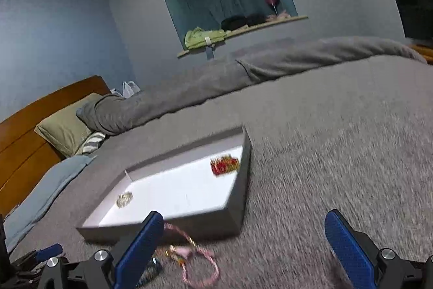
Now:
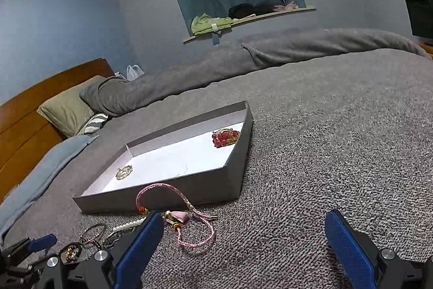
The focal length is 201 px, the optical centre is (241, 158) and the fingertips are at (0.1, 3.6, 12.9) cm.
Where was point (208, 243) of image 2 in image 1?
[213, 280]
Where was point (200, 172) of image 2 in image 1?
[201, 212]
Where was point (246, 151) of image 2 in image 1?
[245, 180]
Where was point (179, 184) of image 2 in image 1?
[180, 222]
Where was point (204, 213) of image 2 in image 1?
[207, 250]
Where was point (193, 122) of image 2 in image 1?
[191, 147]
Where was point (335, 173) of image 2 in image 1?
[335, 206]
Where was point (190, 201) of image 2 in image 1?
[193, 238]
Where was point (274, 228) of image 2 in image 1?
[276, 265]
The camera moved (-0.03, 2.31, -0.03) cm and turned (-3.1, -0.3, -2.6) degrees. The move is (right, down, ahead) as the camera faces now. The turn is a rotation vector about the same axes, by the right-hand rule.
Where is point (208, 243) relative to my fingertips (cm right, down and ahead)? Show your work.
In image 1: (213, 280)
Lens distortion: too large to triangulate
Depth by eye ≈ 14.5 cm
Right of the camera ≈ -2.6 cm
Down from the camera ≈ 6.6 cm
Offset = (right, down, depth) - fingertips = (-2.6, 6.6, 14.5) - (0.1, 3.6, 12.9) = (-2.7, 3.0, 1.6) cm
Between the fingers? no
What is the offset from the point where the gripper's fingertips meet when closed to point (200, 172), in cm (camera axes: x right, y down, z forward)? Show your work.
In image 1: (201, 212)
Lens distortion: small
Corrected for the turn = (201, 212) rotated by (3.1, 0.3, 2.6) degrees = (200, 199)
Disparity in y = 199 - 172 = 27 px
Pixels from centre = 199 - 158 = 41 px
Depth = (focal length * move down - pixels from centre * move ahead) / disparity = (201 * 2.31 - 41 * (-0.03)) / 27 = (464.31 - (-1.23)) / 27 = 465.54 / 27 = 17.2 cm
Right of the camera = (x - centre x) * depth / focal length = (200 - 241) * 17.2 / 201 = -3.5 cm
Down from the camera = (y - centre y) * depth / focal length = (172 - 158) * 17.2 / 201 = 1.2 cm
Offset = (right, down, depth) - fingertips = (-3.5, 1.2, 17.2) - (0.1, 3.6, 12.9) = (-3.6, -2.4, 4.3) cm
Between the fingers? no
